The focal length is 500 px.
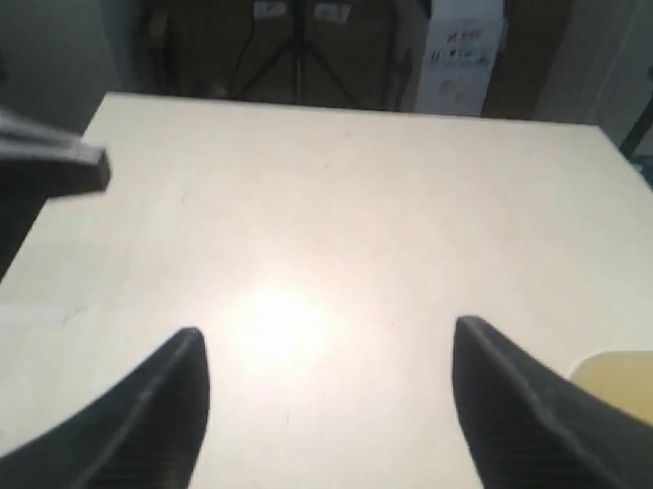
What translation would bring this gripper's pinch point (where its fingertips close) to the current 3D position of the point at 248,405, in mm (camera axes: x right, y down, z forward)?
(-59, 103, 259)

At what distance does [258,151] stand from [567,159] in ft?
1.389

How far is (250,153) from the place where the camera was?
2.101 feet

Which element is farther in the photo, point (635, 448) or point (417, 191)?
point (417, 191)

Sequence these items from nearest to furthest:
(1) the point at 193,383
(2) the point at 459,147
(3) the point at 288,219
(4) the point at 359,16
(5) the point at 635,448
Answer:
(5) the point at 635,448 < (1) the point at 193,383 < (3) the point at 288,219 < (2) the point at 459,147 < (4) the point at 359,16

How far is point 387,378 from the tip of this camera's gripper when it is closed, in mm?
308

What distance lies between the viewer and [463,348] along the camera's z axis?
0.357 feet

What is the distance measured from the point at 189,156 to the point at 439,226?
0.314m

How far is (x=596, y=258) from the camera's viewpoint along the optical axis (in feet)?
1.795

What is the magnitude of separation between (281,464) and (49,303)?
0.243 meters

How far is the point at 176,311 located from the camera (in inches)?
17.36

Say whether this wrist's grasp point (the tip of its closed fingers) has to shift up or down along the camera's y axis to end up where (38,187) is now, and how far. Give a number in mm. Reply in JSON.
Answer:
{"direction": "up", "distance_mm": 48}

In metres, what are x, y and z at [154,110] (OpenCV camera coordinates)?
(-0.237, -0.158, 0.701)

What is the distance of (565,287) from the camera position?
0.509 meters

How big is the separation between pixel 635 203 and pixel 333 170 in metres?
0.380

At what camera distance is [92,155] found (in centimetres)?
20.2

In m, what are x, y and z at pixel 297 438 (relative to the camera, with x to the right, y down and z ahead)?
(-0.020, 0.154, 0.364)

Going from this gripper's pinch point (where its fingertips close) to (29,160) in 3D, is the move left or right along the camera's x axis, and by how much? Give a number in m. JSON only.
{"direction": "left", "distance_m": 0.114}

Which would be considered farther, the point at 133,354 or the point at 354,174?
the point at 354,174

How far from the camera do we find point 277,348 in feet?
1.382

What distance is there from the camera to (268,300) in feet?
1.512

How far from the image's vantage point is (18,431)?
348mm

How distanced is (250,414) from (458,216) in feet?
1.081

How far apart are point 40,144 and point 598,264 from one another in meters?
0.532

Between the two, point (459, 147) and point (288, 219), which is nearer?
point (288, 219)

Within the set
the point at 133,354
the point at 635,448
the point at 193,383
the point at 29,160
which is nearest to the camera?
the point at 635,448

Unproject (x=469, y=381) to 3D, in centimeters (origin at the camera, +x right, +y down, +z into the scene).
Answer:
(3.0, 3.3, 10.7)
